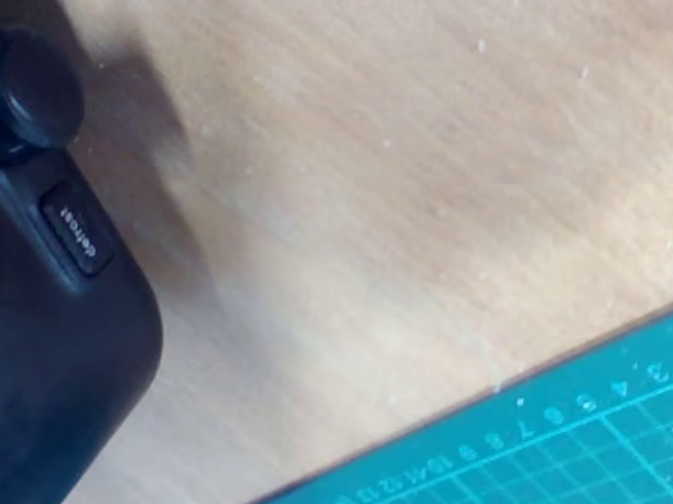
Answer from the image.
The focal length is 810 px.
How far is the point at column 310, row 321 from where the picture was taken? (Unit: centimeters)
33.8
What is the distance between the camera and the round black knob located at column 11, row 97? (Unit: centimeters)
24.0
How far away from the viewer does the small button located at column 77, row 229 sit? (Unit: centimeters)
27.9
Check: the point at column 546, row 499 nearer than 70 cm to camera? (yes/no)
yes
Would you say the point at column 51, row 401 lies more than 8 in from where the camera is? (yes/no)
yes
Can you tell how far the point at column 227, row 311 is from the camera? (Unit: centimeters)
35.1
